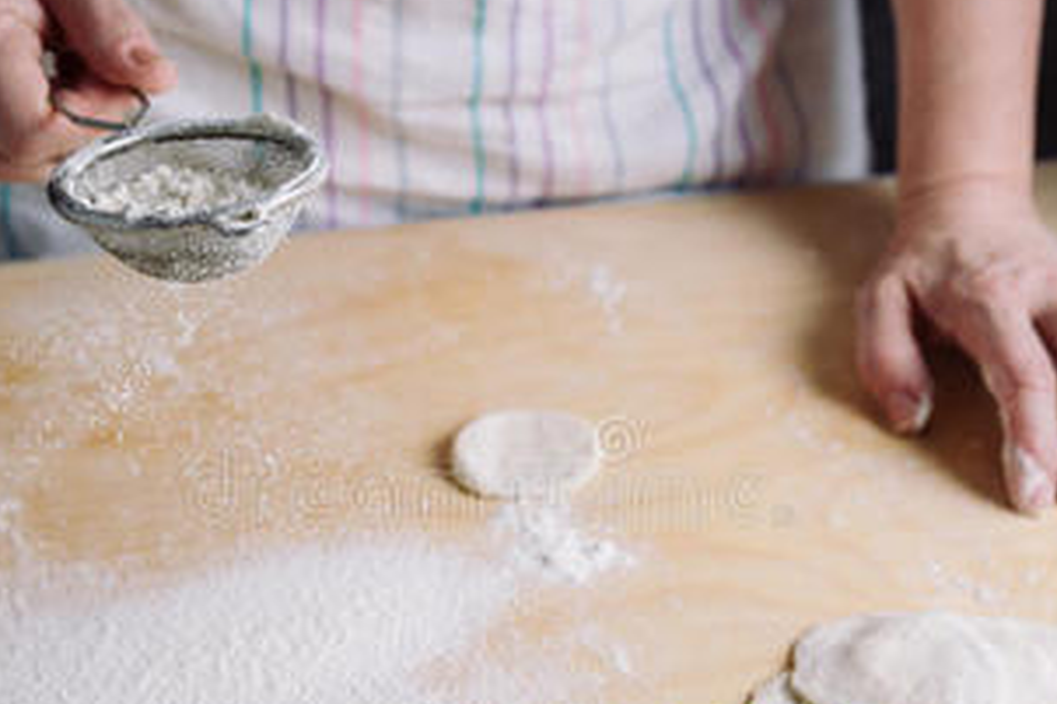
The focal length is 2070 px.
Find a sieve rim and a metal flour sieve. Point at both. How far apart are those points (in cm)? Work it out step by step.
Sieve rim: pixel (194, 131), depth: about 76.9 cm
Metal flour sieve: pixel (190, 148), depth: about 76.6 cm
Difference across the image: about 0.7 cm
Depth difference = 76.9 - 76.6 = 0.3 cm
Total distance = sqrt(difference across the image^2 + depth difference^2) = sqrt(0.7^2 + 0.3^2) = 0.8 cm
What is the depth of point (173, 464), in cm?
84.4
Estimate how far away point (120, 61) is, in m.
0.77
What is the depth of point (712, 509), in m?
0.81
